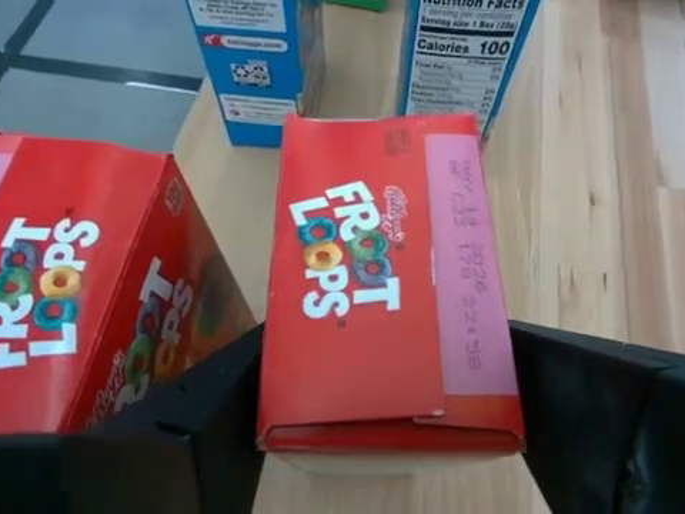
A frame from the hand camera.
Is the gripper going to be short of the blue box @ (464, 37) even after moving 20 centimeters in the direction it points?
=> No
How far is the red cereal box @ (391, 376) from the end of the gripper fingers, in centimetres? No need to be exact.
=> Around 3 centimeters
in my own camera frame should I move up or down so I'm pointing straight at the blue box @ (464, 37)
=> Up
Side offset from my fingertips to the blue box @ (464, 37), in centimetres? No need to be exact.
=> 4 centimeters to the right
